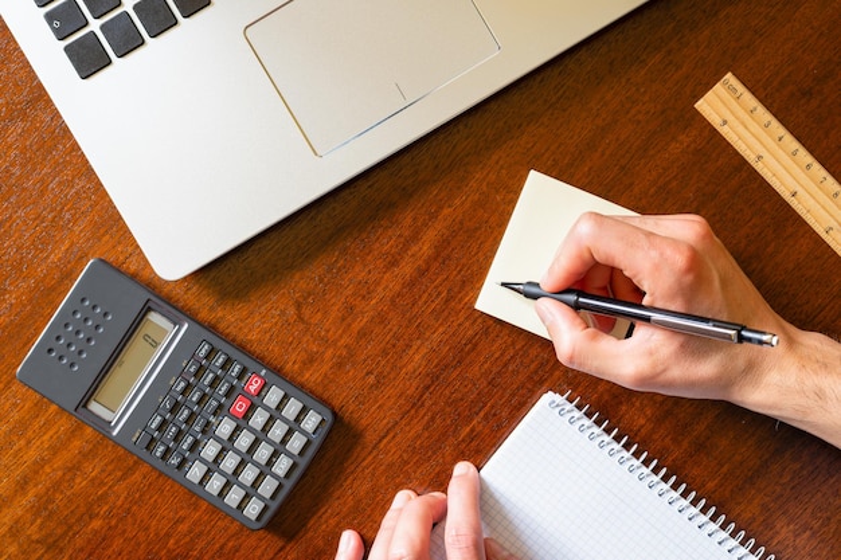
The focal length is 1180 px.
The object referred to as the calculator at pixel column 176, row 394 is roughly 5.9 inches long.
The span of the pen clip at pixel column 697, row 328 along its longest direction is 1.6 inches.
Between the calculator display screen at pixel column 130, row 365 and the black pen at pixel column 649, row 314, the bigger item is the black pen.
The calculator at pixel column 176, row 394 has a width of 2.9 inches.
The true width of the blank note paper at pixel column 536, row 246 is 3.1 inches.
